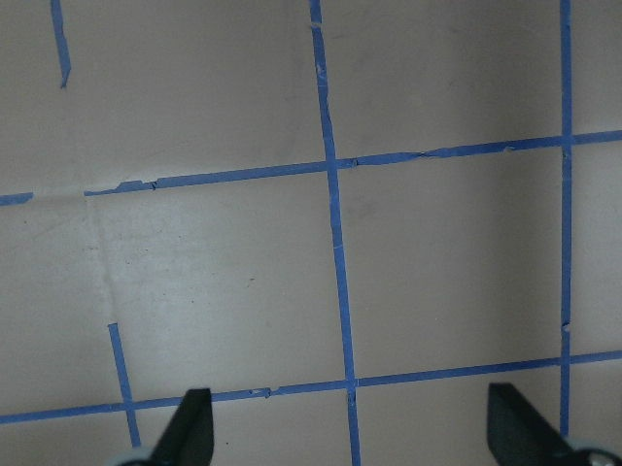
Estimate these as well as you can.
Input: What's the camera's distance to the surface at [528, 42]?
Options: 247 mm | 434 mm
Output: 434 mm
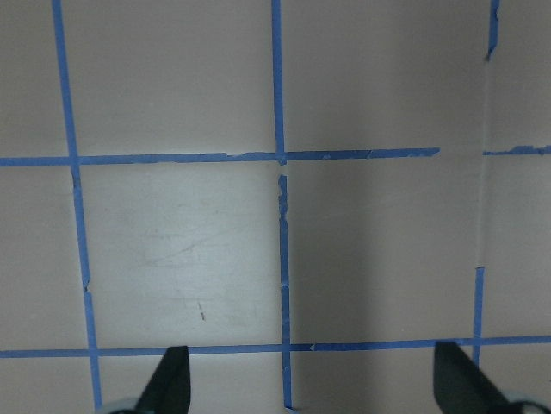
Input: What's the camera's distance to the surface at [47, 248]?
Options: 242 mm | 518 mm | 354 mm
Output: 518 mm
